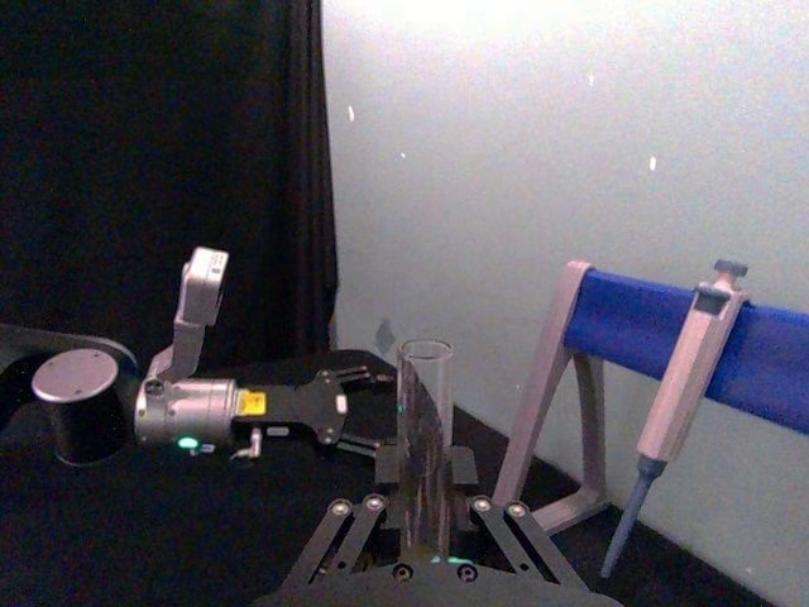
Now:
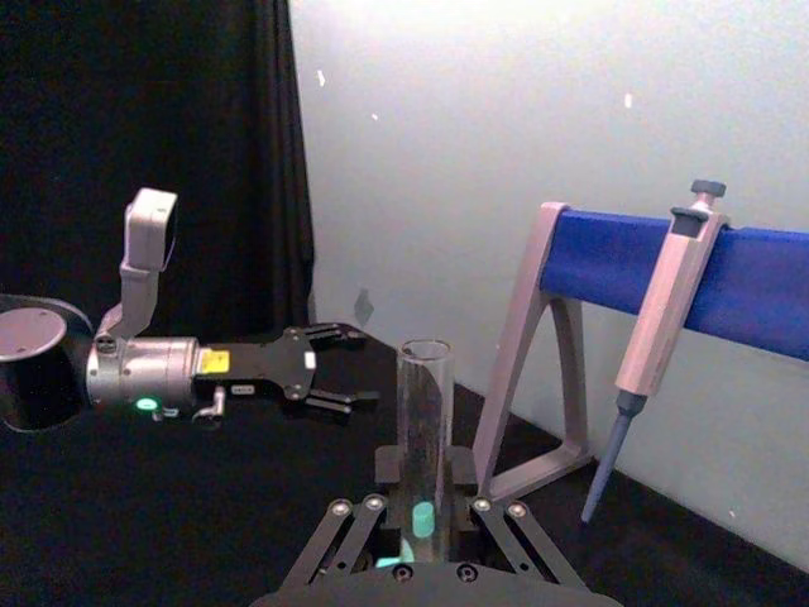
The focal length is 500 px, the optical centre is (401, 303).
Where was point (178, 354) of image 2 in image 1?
[219, 396]
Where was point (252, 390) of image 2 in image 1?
[286, 431]
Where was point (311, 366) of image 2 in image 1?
[343, 410]
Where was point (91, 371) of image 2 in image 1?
[139, 411]
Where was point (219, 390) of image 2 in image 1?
[256, 431]
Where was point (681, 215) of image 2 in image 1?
[705, 295]
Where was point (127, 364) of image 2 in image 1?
[172, 406]
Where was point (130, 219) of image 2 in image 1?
[188, 279]
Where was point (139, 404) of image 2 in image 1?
[181, 442]
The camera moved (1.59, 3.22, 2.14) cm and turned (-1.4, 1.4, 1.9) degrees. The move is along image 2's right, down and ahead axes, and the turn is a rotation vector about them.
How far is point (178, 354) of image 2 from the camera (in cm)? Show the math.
Match in image 1: (219, 396)
Lens distortion: small
With the camera's turn undone = (219, 396) rotated by (1.4, -1.4, -1.9) degrees = (209, 390)
Disparity in y = 390 - 354 = 36 px
Pixels from centre = 390 - 303 = 87 px
Depth = (focal length · move down - pixels from centre · move ahead) / disparity = (500 · 3.22 - 87 · 2.14) / 36 = (1610 - 186.18) / 36 = 1423.82 / 36 = 39.6 cm
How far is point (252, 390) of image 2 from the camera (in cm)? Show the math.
Match in image 1: (286, 431)
Lens distortion: small
With the camera's turn undone = (286, 431) rotated by (1.4, -1.4, -1.9) degrees = (278, 423)
Disparity in y = 423 - 390 = 33 px
Pixels from centre = 423 - 303 = 120 px
Depth = (focal length · move down - pixels from centre · move ahead) / disparity = (500 · 3.22 - 120 · 2.14) / 33 = (1610 - 256.8) / 33 = 1353.2 / 33 = 41.0 cm
